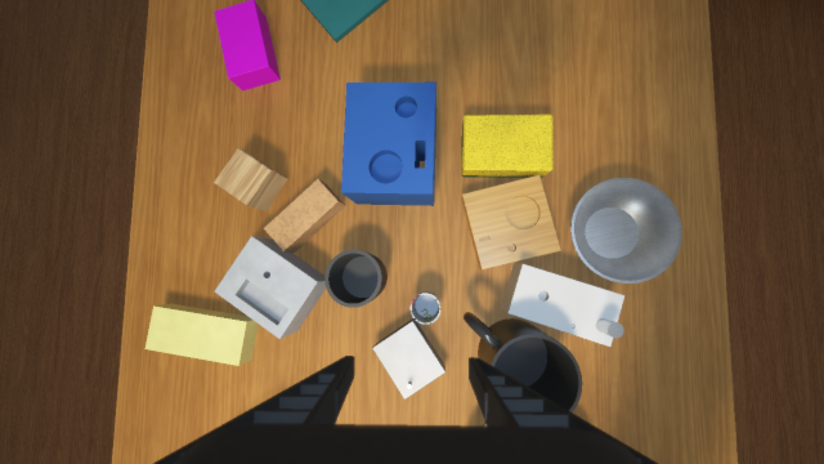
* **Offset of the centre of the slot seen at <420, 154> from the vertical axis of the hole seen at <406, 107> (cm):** 5.2
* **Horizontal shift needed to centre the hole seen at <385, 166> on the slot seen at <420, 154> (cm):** 3.7
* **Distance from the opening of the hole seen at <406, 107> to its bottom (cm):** 1.4
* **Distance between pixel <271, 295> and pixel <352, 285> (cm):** 8.9
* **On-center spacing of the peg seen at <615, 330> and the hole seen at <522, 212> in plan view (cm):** 13.6
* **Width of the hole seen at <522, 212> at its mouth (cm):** 3.8
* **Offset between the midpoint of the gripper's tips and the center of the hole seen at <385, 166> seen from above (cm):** 14.6
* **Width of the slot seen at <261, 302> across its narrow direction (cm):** 2.1
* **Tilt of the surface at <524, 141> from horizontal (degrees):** 0
